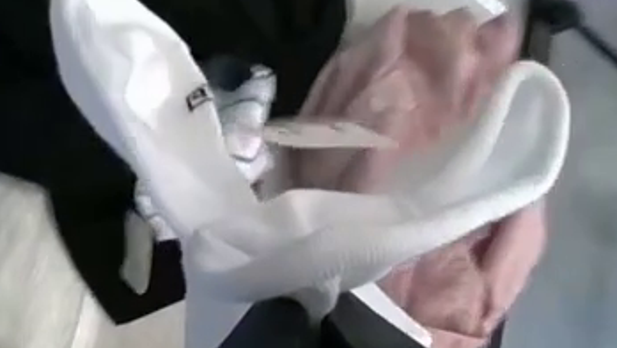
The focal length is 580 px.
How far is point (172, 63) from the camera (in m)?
0.134
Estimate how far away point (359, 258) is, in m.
0.096
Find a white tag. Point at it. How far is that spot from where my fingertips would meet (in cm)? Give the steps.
Where the fingertips would meet: pixel (304, 314), depth: about 10.9 cm
White tag: pixel (137, 231), depth: about 40.0 cm
Forward = object depth - fingertip depth = 40.0 - 10.9 = 29.1 cm
Right of the fingertips: about -8.7 cm
Down from the fingertips: about -0.7 cm
Distance = sqrt(forward^2 + right^2 + down^2) = sqrt(29.1^2 + (-8.7)^2 + (-0.7)^2) = 30.4 cm
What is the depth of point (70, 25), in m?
0.126
